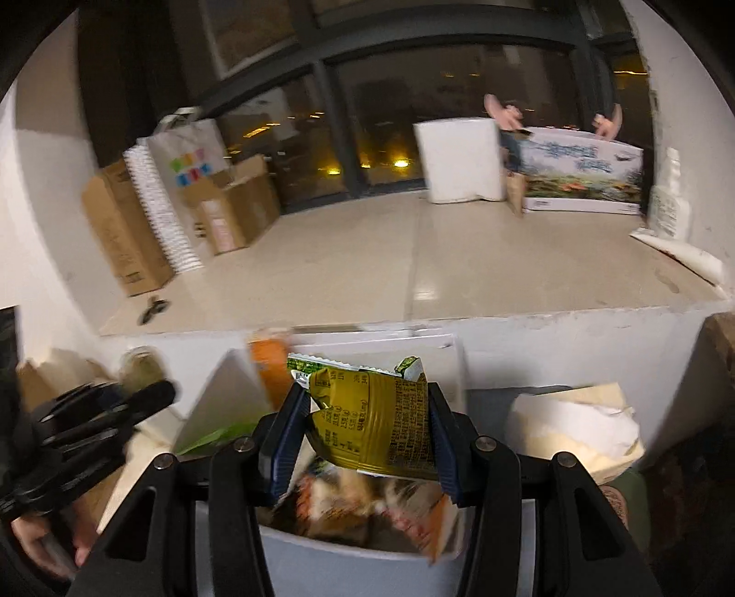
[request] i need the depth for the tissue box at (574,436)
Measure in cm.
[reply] 16 cm, roughly.
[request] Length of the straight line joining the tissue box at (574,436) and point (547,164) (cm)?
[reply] Best guess: 46 cm.
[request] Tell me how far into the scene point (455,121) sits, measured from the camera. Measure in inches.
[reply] It's about 17 in away.
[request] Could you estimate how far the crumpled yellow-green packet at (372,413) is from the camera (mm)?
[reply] Roughly 97 mm.
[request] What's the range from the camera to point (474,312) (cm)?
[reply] I'd say 28 cm.
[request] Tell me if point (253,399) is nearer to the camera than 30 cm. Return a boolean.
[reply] False
